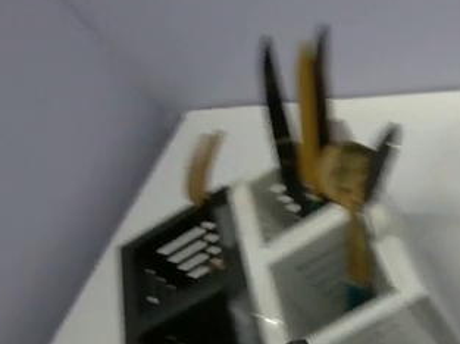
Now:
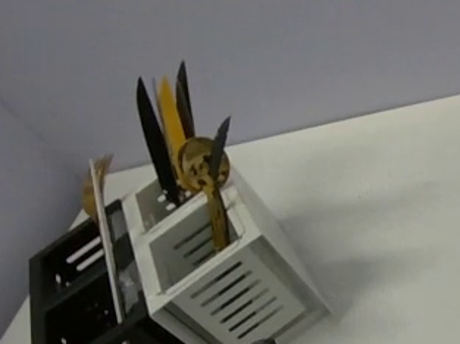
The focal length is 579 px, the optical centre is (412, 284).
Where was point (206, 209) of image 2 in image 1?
[343, 229]
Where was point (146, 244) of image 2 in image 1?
[264, 265]
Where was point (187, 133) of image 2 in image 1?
[320, 116]
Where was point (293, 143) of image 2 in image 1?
[422, 110]
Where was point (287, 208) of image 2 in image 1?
[415, 199]
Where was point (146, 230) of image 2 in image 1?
[263, 242]
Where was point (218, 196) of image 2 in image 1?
[359, 214]
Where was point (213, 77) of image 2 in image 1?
[337, 20]
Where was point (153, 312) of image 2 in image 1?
out of view
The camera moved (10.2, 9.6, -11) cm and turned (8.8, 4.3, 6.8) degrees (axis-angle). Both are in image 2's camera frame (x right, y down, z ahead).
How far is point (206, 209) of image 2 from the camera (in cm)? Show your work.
Same point in image 1: (343, 229)
Lens distortion: small
With the camera's turn undone = (343, 229) rotated by (-8.8, -4.3, -6.8) degrees = (298, 329)
Shift in y = 329 - 209 = 120 px
Pixels from centre = 329 - 284 = 45 px
Depth = (focal length · move down - pixels from centre · move ahead) / shift = (579 · 9.6 - 45 · (-11)) / 120 = (5558.4 - (-495)) / 120 = 6053.4 / 120 = 50.4 cm
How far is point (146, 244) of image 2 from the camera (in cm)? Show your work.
Same point in image 1: (264, 265)
Lens distortion: small
With the camera's turn undone = (264, 265) rotated by (-8.8, -4.3, -6.8) degrees = (219, 376)
Shift in y = 376 - 244 = 132 px
Pixels from centre = 376 - 284 = 92 px
Depth = (focal length · move down - pixels from centre · move ahead) / shift = (579 · 9.6 - 92 · (-11)) / 132 = (5558.4 - (-1012)) / 132 = 6570.4 / 132 = 49.8 cm
